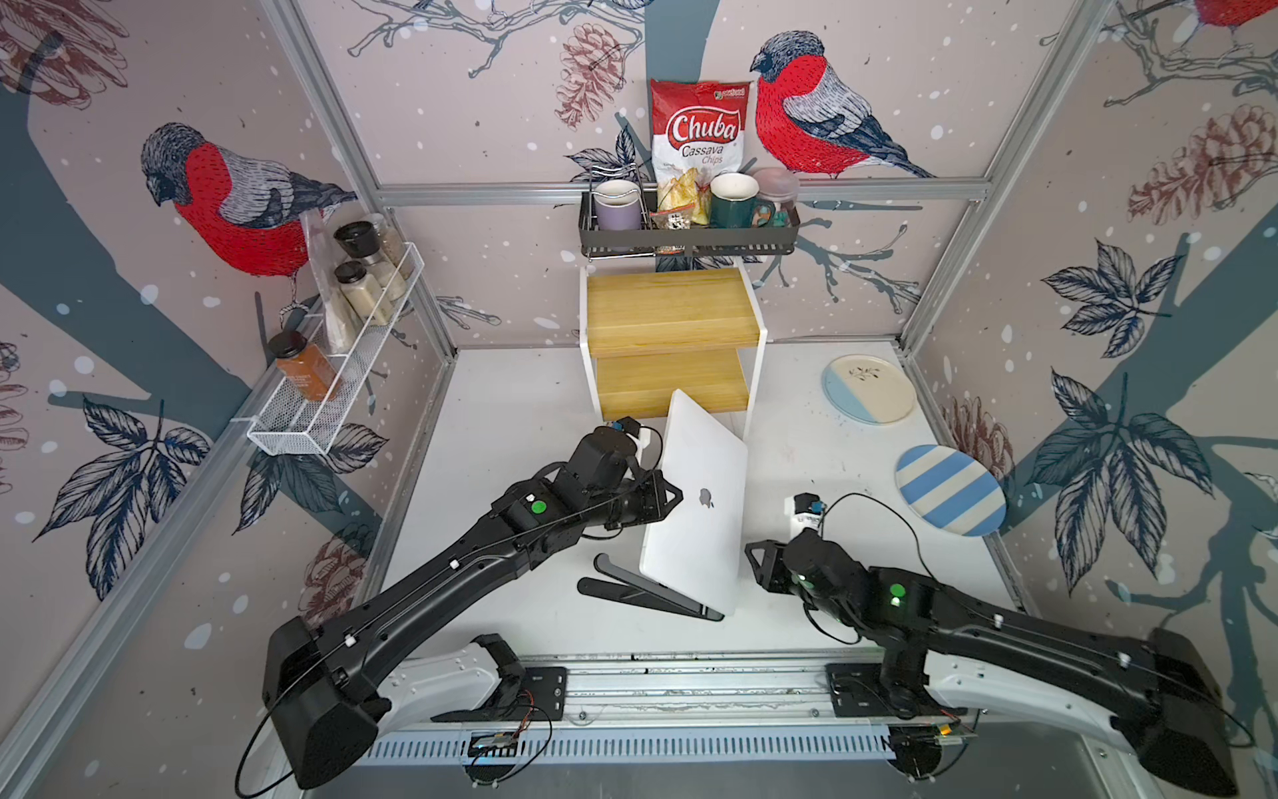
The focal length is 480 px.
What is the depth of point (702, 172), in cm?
85.4
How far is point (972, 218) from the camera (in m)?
0.99
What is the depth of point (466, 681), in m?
0.58
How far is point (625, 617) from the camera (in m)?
0.82
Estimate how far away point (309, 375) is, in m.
0.68
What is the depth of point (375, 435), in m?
0.97
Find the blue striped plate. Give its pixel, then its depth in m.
(943, 487), 0.969 m
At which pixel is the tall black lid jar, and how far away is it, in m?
(359, 240), 0.789 m
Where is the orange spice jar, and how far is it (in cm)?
(303, 365), 66.8 cm
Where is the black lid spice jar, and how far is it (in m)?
(359, 287), 0.771 m
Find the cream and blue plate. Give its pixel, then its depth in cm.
(867, 389), 114.1 cm
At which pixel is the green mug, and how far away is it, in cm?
(733, 198), 81.1 cm
